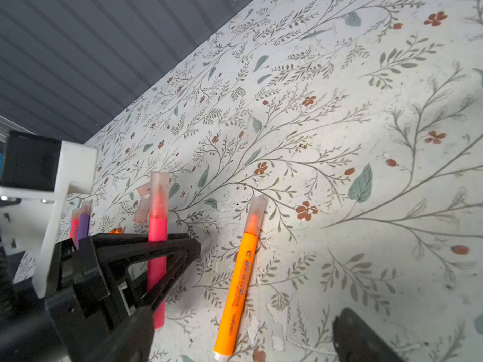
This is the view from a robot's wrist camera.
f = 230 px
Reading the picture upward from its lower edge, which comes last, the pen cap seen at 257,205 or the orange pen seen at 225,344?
The pen cap.
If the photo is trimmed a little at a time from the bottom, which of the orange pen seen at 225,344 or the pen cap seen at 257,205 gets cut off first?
The orange pen.
